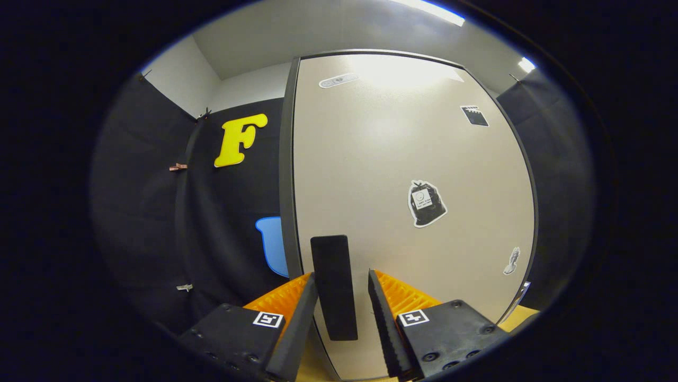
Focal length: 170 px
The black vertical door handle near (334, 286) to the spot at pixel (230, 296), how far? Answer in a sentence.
The real-world distance between the black vertical door handle near (334, 286) and the spot at pixel (230, 296) is approximately 858 millimetres.
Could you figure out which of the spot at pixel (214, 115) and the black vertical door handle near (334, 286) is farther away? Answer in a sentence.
Of the spot at pixel (214, 115) and the black vertical door handle near (334, 286), the one farther from the camera is the spot at pixel (214, 115).
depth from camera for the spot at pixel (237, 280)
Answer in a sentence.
The camera sees the spot at pixel (237, 280) at a depth of 589 millimetres.
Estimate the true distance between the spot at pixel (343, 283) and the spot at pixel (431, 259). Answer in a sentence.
distance from the spot at pixel (343, 283) to the spot at pixel (431, 259) is roughly 85 millimetres
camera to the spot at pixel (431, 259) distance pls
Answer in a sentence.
Measured from the camera, the spot at pixel (431, 259) is 131 millimetres away.
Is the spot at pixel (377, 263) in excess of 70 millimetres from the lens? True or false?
True
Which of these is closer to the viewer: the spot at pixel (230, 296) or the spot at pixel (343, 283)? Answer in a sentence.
Of the spot at pixel (230, 296) and the spot at pixel (343, 283), the lower depth value goes to the spot at pixel (343, 283).
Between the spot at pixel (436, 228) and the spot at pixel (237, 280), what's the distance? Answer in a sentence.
The spot at pixel (237, 280) lies at a distance from the spot at pixel (436, 228) of about 834 millimetres.
